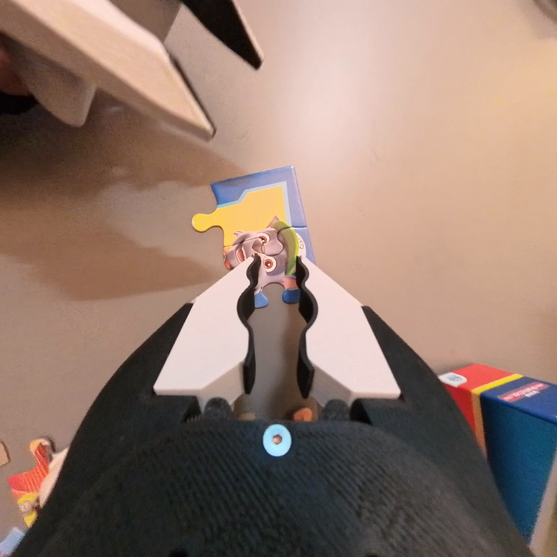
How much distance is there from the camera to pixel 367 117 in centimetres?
15.9

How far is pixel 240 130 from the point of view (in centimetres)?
15.9

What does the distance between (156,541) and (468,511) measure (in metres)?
0.05

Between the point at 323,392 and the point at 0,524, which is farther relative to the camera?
the point at 0,524

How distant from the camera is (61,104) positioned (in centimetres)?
9.3

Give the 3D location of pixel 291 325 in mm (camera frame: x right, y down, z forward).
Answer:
(9, 32, 157)

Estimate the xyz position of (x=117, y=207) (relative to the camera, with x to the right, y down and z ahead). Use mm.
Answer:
(-109, -48, 159)

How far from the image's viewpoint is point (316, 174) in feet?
0.52

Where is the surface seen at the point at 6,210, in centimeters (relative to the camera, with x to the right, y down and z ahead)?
(-18.5, -4.7, 15.9)

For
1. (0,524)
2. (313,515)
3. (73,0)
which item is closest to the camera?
(313,515)

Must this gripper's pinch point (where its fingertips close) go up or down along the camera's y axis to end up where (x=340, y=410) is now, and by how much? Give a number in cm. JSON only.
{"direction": "down", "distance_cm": 4.7}

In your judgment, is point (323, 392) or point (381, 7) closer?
point (323, 392)

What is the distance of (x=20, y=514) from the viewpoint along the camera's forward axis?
155mm

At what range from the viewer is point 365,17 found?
0.523 feet

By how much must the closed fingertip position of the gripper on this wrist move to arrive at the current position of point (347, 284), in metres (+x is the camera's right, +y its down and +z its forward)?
(0.047, 0.019, 0.005)

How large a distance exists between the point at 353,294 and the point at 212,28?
15.4cm

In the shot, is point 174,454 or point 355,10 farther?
point 355,10

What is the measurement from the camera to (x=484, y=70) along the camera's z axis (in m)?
0.16

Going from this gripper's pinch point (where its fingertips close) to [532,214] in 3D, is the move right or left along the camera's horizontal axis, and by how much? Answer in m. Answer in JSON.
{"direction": "right", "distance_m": 0.170}

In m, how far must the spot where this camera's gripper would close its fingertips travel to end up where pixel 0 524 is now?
0.26

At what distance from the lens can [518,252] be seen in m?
0.16

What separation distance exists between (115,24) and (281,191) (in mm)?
105

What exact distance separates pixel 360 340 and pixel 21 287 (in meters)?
0.22

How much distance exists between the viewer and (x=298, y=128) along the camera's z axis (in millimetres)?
159

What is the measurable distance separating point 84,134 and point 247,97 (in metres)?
0.12

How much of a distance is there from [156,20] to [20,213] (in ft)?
0.49

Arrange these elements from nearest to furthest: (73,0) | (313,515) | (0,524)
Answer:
(313,515) < (73,0) < (0,524)
